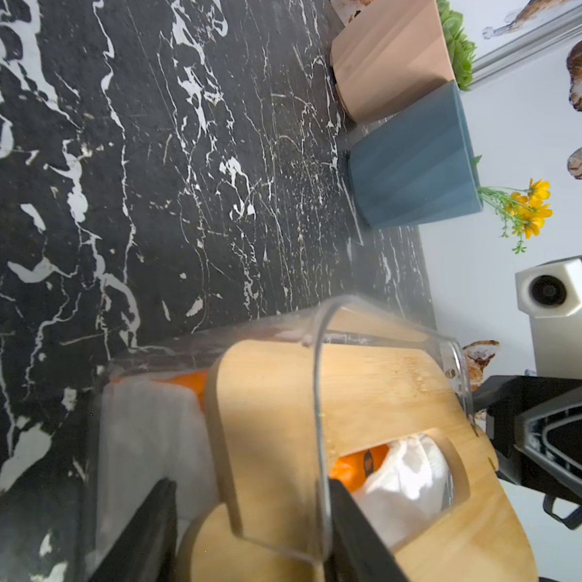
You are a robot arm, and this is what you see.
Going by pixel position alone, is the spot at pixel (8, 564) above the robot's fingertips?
no
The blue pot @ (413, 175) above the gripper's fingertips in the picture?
yes
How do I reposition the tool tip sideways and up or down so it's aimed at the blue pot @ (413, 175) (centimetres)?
right by 17.0; up by 3.6
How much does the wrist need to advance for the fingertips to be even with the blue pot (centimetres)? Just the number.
32.1
